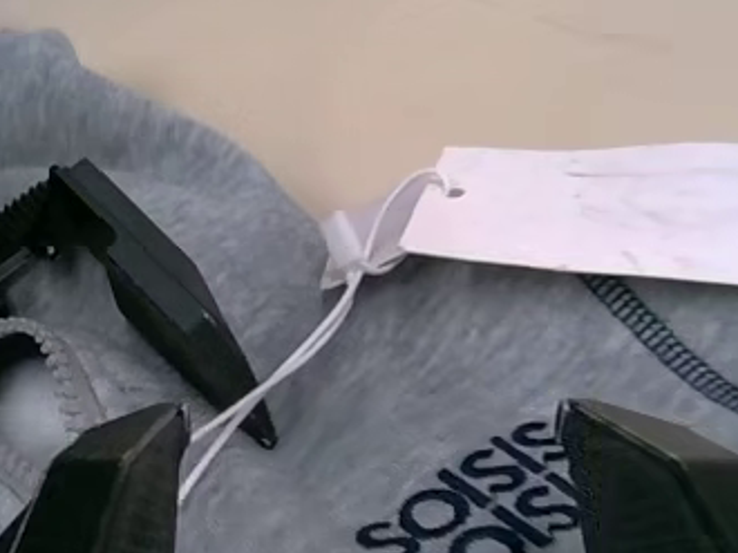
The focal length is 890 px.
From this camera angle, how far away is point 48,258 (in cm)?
19.1

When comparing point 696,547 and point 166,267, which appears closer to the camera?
point 696,547

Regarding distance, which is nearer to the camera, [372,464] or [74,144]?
[372,464]

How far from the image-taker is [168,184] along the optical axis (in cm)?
22.3

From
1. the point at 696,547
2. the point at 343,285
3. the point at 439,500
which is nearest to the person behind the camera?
the point at 696,547

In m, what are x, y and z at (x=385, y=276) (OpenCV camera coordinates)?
(0.003, 0.000, 0.182)

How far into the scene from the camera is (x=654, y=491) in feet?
0.257

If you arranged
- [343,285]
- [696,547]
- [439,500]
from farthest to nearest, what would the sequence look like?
[343,285]
[439,500]
[696,547]

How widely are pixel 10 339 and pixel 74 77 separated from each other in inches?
3.66

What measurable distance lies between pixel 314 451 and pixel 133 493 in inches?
3.29

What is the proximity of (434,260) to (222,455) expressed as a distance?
57 millimetres

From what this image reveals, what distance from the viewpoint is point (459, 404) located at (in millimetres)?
153

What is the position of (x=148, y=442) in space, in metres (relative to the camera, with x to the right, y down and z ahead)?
(-0.021, 0.016, 0.083)

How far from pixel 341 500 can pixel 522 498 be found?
0.030 metres

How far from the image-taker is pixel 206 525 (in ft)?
0.462

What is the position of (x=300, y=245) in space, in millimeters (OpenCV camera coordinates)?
(-16, -7, 201)

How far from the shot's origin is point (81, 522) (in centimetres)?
6.9

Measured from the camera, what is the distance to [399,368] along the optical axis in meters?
0.167

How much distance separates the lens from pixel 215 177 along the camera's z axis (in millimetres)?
220

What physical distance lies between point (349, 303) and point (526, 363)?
0.041 metres

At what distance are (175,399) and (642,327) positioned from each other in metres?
0.086

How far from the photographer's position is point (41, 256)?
19.1 cm
